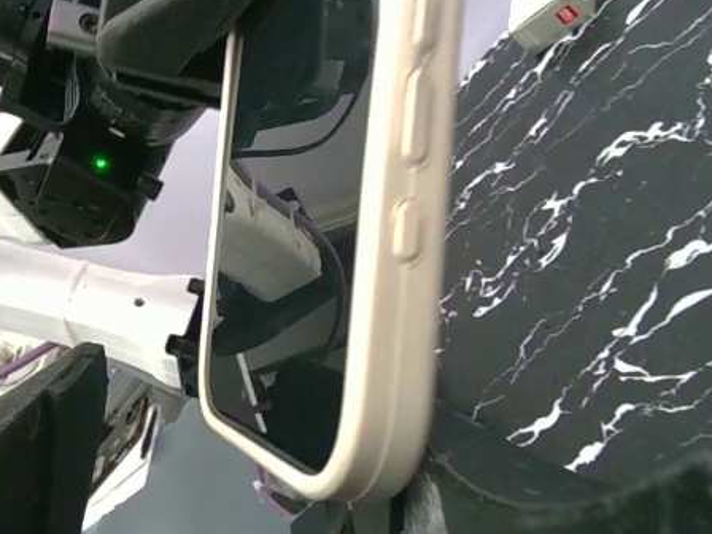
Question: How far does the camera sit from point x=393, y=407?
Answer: The camera is 8.9cm from point x=393, y=407.

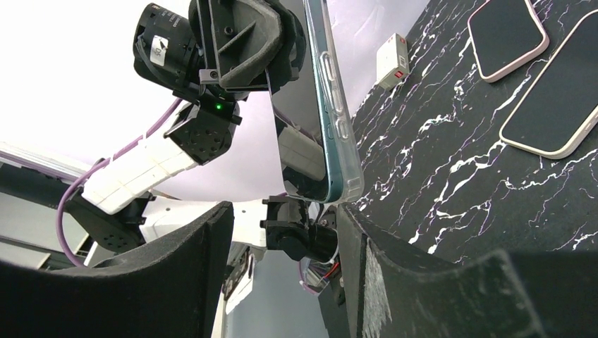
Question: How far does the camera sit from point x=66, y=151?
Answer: The camera is 70.1cm from point x=66, y=151.

